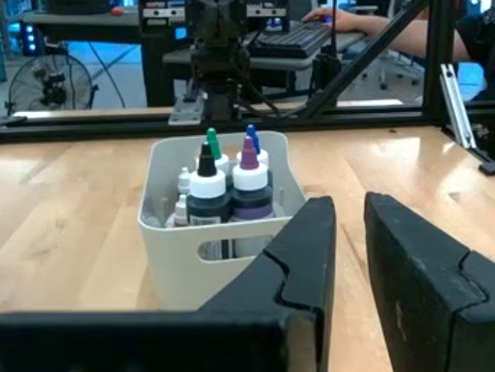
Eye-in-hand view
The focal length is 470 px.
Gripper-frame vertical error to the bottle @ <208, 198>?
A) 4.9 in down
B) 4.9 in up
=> A
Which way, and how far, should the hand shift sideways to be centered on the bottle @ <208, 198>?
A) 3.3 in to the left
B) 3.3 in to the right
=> A
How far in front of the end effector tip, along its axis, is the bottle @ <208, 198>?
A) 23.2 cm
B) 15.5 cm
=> A
